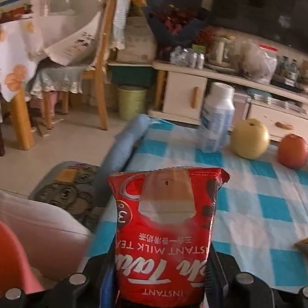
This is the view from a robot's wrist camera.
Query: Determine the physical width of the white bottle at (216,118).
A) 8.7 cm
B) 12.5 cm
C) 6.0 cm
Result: C) 6.0 cm
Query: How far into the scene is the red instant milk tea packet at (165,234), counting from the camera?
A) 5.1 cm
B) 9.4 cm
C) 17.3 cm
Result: B) 9.4 cm
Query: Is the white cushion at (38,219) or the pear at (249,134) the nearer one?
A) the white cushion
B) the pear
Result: A) the white cushion
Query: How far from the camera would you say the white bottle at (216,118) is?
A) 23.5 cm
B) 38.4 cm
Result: B) 38.4 cm
